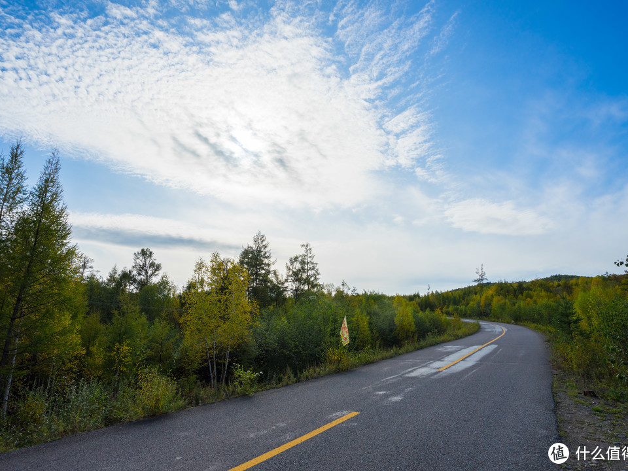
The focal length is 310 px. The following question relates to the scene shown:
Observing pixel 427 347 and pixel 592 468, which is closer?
pixel 592 468

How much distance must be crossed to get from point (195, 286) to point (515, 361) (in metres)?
13.6

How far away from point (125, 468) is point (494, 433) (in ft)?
16.8

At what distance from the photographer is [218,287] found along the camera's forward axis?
12328 millimetres

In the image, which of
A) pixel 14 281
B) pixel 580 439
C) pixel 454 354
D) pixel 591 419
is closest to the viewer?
pixel 580 439

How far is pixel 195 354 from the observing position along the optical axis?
590 inches

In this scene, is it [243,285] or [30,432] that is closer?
[30,432]

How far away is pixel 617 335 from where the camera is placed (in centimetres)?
761

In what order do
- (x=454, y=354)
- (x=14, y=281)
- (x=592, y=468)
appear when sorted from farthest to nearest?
(x=454, y=354) > (x=14, y=281) > (x=592, y=468)

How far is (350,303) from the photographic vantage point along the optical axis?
1024 inches

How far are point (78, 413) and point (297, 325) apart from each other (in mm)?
10816

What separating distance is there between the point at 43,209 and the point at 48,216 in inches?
11.3

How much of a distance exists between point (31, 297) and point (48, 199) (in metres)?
3.55

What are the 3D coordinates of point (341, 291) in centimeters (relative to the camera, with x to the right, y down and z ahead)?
(300, 619, 3399)

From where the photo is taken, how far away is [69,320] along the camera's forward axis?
15.4 metres

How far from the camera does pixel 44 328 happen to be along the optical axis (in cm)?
1022

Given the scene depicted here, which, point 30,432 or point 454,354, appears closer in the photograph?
point 30,432

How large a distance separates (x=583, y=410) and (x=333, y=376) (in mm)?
6120

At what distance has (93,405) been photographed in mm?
5870

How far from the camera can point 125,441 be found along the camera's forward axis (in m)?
4.38

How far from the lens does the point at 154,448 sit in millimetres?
4118

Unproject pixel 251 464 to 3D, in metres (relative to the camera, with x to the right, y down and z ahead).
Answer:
(-0.74, 2.69, 3.61)

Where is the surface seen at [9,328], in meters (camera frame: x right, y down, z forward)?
(-9.73, 3.00, 9.63)
